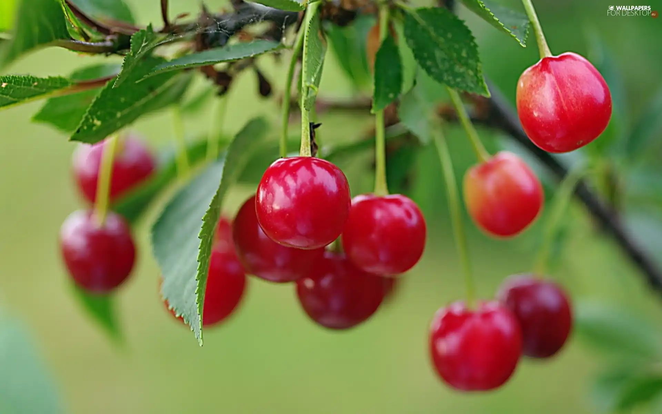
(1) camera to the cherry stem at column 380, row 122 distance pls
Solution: 21.0 centimetres
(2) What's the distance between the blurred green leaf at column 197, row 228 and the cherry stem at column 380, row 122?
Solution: 4.6 centimetres
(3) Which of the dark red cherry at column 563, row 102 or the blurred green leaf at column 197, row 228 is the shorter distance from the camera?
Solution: the dark red cherry
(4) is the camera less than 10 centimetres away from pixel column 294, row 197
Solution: no
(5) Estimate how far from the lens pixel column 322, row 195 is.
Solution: 17.3 centimetres
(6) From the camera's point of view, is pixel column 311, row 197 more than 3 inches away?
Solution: yes
